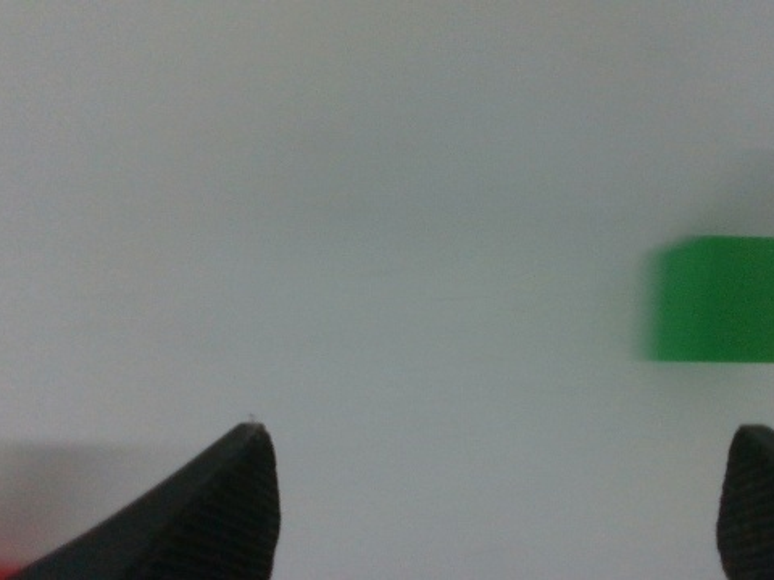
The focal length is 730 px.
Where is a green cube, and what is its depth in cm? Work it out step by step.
Position in the image: (736, 302)
Endpoints: (730, 363), (735, 236)
Apparent size = √((735 − 730)² + (363 − 236)²) = 127 px
Actual size ≈ 5.0 cm
Distance = focal length × actual size ÷ apparent size = 730 × 5.0 ÷ 127 = 28.7 cm
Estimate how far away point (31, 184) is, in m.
0.315
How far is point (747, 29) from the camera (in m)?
0.345
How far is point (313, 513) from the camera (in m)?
0.316
